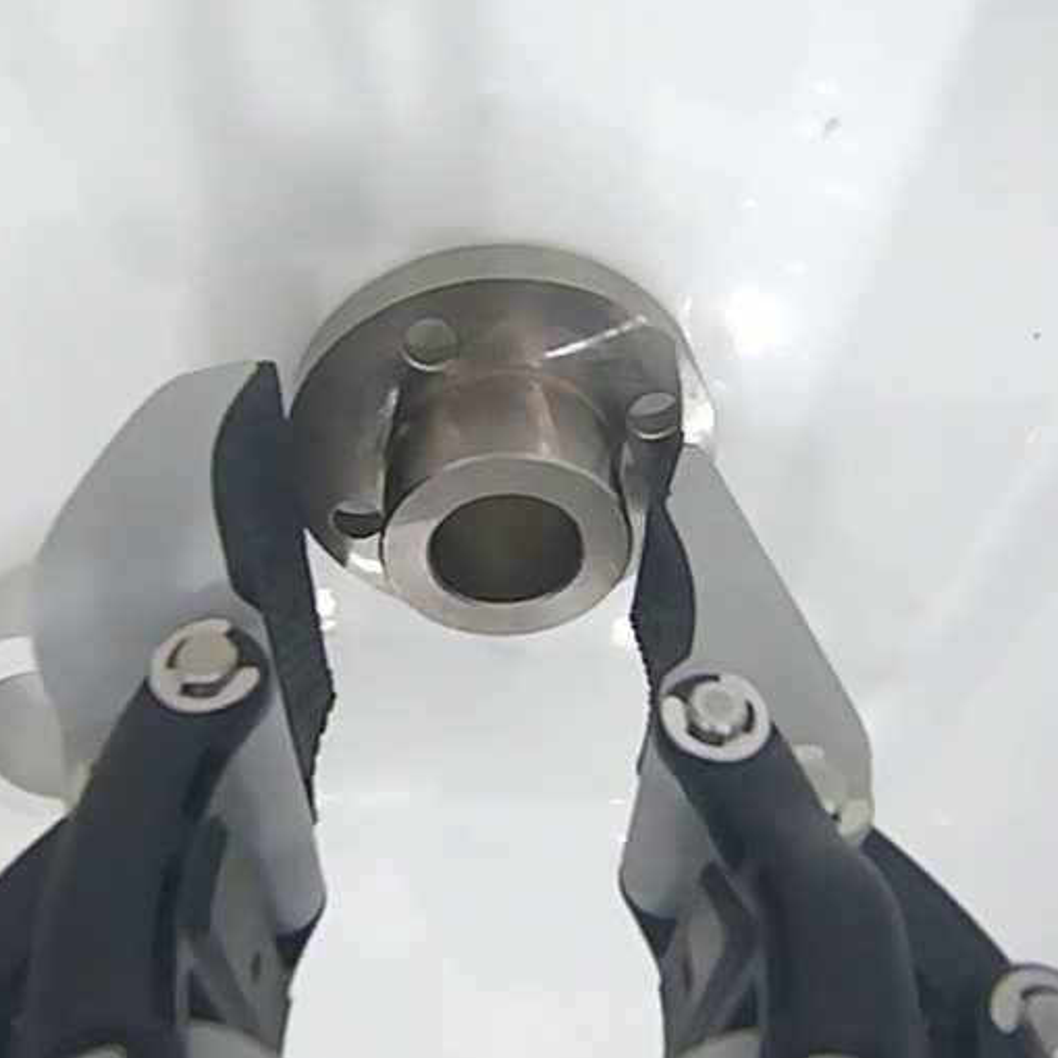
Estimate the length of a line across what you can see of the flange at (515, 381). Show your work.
Real span ≈ 4.7 cm
Edges: (387, 590), (589, 263)
Span in the image = sqrt((589 - 387)^2 + (590 - 263)^2) = 384 px
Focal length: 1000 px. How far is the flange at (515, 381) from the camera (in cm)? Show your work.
Distance from the camera = focal length * real span / span in the image = 1000 * 4.7 / 384 = 12.2 cm
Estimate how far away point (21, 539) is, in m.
0.14
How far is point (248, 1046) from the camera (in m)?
0.06
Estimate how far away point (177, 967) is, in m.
0.07
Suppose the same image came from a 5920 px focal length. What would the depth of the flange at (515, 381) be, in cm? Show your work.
Distance from the camera = focal length * real span / span in the image = 5920 * 4.7 / 384 = 72.5 cm
